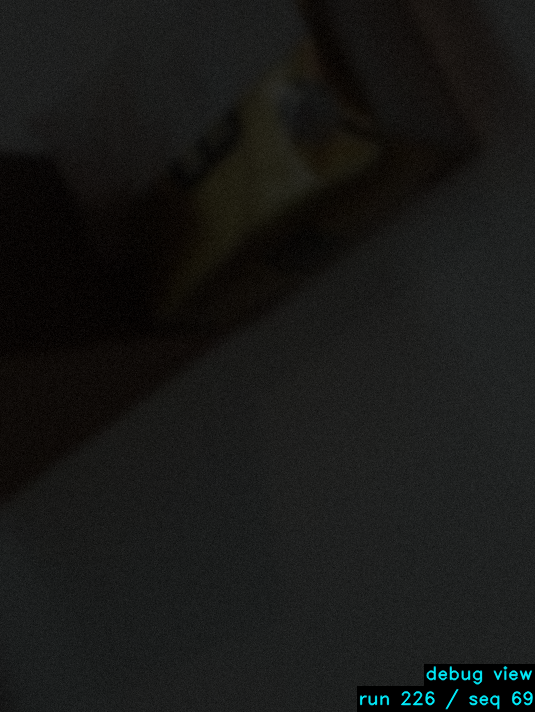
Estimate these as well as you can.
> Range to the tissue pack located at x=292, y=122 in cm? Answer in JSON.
{"answer_cm": 34.7}
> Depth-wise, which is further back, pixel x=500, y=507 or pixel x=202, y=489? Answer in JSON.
{"answer": "pixel x=202, y=489"}
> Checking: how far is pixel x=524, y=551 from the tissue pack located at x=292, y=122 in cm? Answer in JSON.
{"answer_cm": 17.6}
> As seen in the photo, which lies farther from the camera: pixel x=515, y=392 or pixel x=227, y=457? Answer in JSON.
{"answer": "pixel x=227, y=457"}
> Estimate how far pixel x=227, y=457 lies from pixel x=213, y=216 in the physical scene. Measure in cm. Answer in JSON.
{"answer_cm": 13.7}
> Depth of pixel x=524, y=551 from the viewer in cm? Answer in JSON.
{"answer_cm": 37.2}
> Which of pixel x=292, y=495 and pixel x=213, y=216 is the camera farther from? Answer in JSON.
{"answer": "pixel x=292, y=495"}
